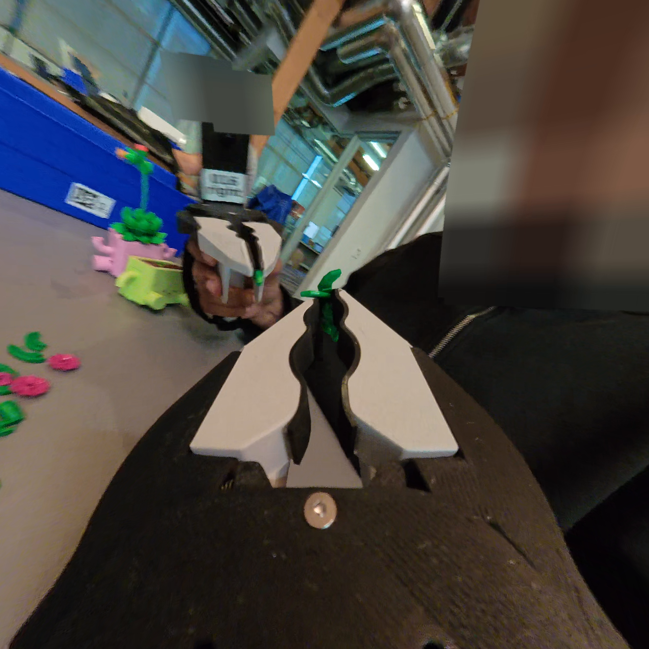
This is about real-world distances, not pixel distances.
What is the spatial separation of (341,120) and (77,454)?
195.92 inches

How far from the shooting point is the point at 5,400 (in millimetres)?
143

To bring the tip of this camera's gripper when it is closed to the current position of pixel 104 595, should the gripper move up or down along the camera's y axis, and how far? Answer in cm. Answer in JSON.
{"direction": "down", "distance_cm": 5.5}

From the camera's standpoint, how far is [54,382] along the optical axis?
0.17 metres

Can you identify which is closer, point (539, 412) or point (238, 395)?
point (238, 395)

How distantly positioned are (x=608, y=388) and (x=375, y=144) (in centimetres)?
454.6

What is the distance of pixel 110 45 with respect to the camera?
4.50 m

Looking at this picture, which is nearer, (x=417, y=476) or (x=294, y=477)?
(x=417, y=476)

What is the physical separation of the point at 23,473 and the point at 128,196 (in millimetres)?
382

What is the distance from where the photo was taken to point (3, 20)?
3852mm

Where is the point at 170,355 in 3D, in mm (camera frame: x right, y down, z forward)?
(-143, 28, 252)

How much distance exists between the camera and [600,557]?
7.43 inches

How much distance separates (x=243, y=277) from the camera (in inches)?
10.17

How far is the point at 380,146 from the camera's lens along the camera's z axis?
12.688 feet

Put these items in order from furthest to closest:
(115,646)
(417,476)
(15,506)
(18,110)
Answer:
(18,110) → (15,506) → (417,476) → (115,646)

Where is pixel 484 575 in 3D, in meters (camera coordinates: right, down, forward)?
(0.025, 0.039, 0.043)

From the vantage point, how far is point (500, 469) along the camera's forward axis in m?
0.06

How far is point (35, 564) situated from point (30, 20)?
7.41 m

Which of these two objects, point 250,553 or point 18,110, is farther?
point 18,110

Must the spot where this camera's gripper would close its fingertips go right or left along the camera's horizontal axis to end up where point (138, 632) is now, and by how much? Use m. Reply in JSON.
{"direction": "left", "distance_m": 0.026}

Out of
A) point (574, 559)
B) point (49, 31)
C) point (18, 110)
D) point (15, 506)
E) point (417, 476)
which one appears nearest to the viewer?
point (417, 476)

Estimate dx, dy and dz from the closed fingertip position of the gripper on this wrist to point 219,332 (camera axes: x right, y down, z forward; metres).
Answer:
(-0.132, 0.025, 0.192)

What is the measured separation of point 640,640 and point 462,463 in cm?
24.9

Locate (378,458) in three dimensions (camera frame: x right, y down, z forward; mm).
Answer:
(14, 34, 69)

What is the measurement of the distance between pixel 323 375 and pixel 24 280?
0.30m

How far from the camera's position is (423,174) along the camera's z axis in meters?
3.18

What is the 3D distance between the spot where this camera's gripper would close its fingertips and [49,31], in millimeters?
7325
